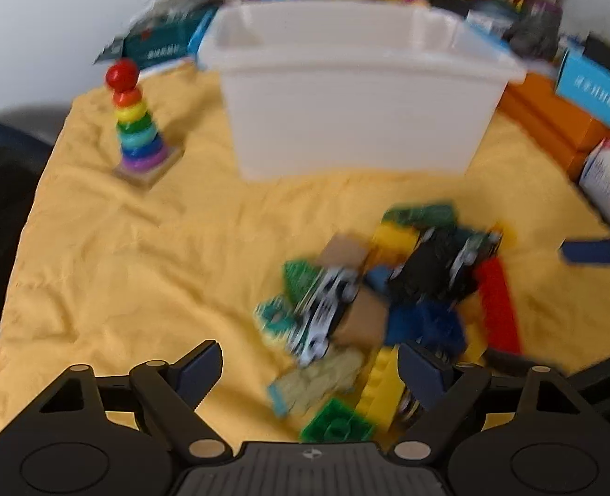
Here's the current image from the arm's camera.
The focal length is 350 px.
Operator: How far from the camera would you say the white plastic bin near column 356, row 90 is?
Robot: 9.7 inches
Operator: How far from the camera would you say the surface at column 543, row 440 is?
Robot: 2.0 inches
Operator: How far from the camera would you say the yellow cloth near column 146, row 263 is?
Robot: 10.0 inches
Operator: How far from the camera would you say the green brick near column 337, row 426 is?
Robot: 6.8 inches
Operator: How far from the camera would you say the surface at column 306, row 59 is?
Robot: 8.4 inches
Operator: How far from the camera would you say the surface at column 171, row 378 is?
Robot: 3.7 inches
